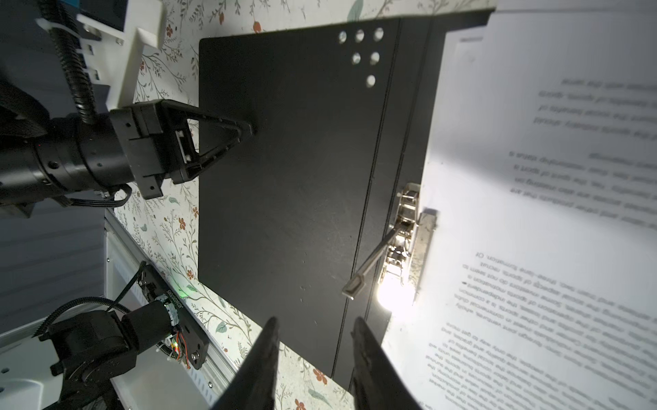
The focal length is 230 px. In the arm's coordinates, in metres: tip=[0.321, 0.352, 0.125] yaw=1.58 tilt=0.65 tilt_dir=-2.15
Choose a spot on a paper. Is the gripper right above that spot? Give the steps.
Paper: pixel (530, 326)
Going straight down, the gripper lands at: (386, 251)
Error right in the image ≈ 0.091 m
Error up in the image ≈ -0.033 m
Image right, in the arm's axes = (cos(yaw), sin(yaw)) = (cos(1.58), sin(1.58)) = (-0.009, 1.000)
Image up, in the arm's axes = (-sin(yaw), cos(yaw)) = (-1.000, -0.009)
Move = error right × image right + error up × image up = 0.091 × (-0.009, 1.000) + (-0.033) × (-1.000, -0.009) = (0.032, 0.091) m
New position = tip + move = (0.321, 0.352) + (0.032, 0.091) = (0.353, 0.443) m
Length of the move = √(0.032² + 0.091²) = 0.096 m
Lined up (within 0.02 m)? 0.096 ≥ 0.02, so no
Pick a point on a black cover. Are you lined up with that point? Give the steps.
Black cover: pixel (297, 195)
Going straight down, the gripper lands at: (386, 251)
Error right in the image ≈ -0.090 m
Error up in the image ≈ 0.037 m
Image right, in the arm's axes = (cos(yaw), sin(yaw)) = (cos(1.58), sin(1.58)) = (-0.009, 1.000)
Image up, in the arm's axes = (-sin(yaw), cos(yaw)) = (-1.000, -0.009)
Move = error right × image right + error up × image up = -0.090 × (-0.009, 1.000) + 0.037 × (-1.000, -0.009) = (-0.036, -0.090) m
New position = tip + move = (0.321, 0.352) + (-0.036, -0.090) = (0.285, 0.262) m
Length of the move = √((-0.036)² + (-0.090)²) = 0.097 m
Lined up (within 0.02 m)? 0.097 ≥ 0.02, so no
